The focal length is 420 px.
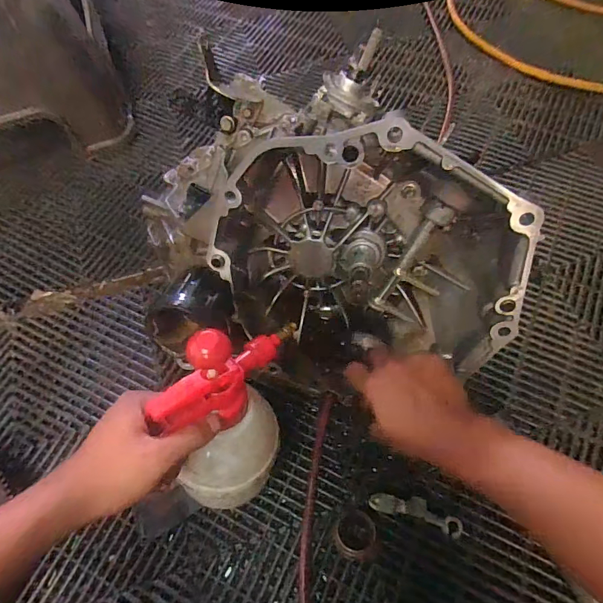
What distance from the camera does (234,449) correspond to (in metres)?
0.373

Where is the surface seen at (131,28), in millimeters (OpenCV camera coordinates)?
(-403, -647, 985)

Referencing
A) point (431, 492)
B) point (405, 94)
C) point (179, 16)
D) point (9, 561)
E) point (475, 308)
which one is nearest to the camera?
point (9, 561)

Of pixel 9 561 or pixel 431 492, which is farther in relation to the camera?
pixel 431 492

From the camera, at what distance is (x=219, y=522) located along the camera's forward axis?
0.508 m

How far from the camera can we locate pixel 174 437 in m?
0.303

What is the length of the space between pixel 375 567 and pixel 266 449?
0.707 feet

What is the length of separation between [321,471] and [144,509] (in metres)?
0.225

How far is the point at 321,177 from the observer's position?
454mm

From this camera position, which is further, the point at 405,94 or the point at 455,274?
the point at 405,94

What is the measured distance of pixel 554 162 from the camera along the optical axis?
0.719 m

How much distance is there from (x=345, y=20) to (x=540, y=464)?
97.9 centimetres

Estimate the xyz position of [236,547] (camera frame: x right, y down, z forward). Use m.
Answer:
(-0.078, 0.294, 0.498)

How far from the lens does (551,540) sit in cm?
26.9

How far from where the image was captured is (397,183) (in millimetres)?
462

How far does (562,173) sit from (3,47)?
0.889m

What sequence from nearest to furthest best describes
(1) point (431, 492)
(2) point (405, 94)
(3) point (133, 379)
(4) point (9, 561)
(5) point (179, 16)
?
(4) point (9, 561) → (1) point (431, 492) → (3) point (133, 379) → (2) point (405, 94) → (5) point (179, 16)

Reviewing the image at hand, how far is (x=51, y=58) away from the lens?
2.073 ft

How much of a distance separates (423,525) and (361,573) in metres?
0.090

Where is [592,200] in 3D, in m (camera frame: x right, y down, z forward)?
(0.477, -0.166, 0.683)

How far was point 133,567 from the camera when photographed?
0.491m

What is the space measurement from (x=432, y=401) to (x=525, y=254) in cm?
15.4

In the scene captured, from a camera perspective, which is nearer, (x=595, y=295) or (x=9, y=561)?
(x=9, y=561)
